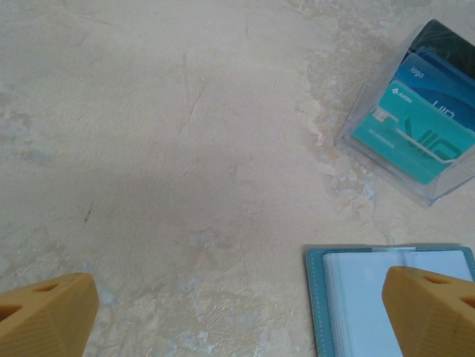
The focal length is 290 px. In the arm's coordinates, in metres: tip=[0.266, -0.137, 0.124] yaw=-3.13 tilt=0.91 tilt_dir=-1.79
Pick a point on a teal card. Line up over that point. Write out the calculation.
Teal card: pixel (406, 129)
Going straight down, the gripper lands at: (190, 293)
Gap right in the picture ≈ 0.172 m
Gap up in the picture ≈ 0.131 m
Picture right, in the arm's axes = (cos(yaw), sin(yaw)) = (cos(-3.13), sin(-3.13)) = (-1.000, -0.012)
Picture up, in the arm's axes = (-sin(yaw), cos(yaw)) = (0.012, -1.000)
Move = gap right × picture right + gap up × picture up = 0.172 × (-1.000, -0.012) + 0.131 × (0.012, -1.000) = (-0.170, -0.133) m
New position = tip + move = (0.266, -0.137) + (-0.170, -0.133) = (0.096, -0.270) m
Length of the move = √((-0.170)² + (-0.133)²) = 0.216 m
Lined up before the move (within 0.02 m)? 0.216 ≥ 0.02, so no
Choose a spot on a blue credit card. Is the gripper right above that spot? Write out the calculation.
Blue credit card: pixel (453, 97)
Going straight down, the gripper lands at: (190, 293)
Gap right in the picture ≈ 0.205 m
Gap up in the picture ≈ 0.156 m
Picture right, in the arm's axes = (cos(yaw), sin(yaw)) = (cos(-3.13), sin(-3.13)) = (-1.000, -0.012)
Picture up, in the arm's axes = (-sin(yaw), cos(yaw)) = (0.012, -1.000)
Move = gap right × picture right + gap up × picture up = 0.205 × (-1.000, -0.012) + 0.156 × (0.012, -1.000) = (-0.203, -0.158) m
New position = tip + move = (0.266, -0.137) + (-0.203, -0.158) = (0.063, -0.295) m
Length of the move = √((-0.203)² + (-0.158)²) = 0.257 m
Lined up (within 0.02 m)? 0.257 ≥ 0.02, so no
